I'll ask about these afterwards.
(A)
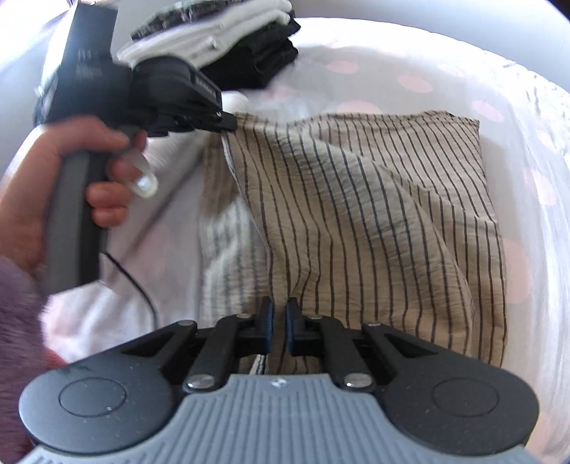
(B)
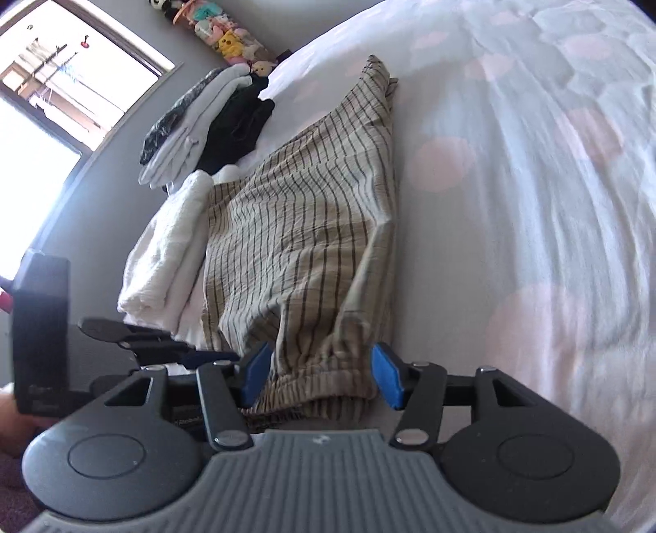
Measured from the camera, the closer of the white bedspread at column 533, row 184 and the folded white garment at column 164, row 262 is the white bedspread.
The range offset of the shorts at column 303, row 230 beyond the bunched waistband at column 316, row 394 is 11.6cm.
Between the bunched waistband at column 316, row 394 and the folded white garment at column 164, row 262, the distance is 36.9cm.
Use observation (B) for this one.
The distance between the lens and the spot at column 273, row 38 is 167.3cm.
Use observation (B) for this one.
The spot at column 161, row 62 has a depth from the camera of 145.9cm.
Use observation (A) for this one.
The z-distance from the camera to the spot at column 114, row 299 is 23.9cm.
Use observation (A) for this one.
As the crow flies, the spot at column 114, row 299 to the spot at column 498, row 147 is 54.3cm.
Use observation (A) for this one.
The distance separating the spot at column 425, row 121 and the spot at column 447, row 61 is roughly 42.4cm.
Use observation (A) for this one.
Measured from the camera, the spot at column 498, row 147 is 28.1cm away.
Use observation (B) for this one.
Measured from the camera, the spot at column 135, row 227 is 136.4cm away.
